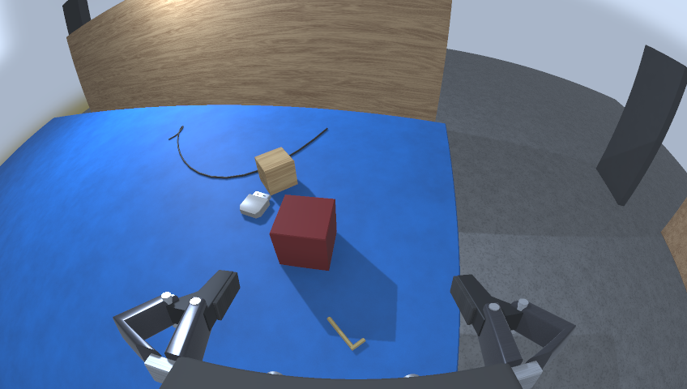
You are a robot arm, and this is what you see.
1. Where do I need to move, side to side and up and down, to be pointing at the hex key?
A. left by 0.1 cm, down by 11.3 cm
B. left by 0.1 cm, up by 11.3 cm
A
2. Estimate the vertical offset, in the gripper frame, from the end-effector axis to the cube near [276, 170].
up by 0.8 cm
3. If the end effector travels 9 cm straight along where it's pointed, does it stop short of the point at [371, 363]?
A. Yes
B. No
B
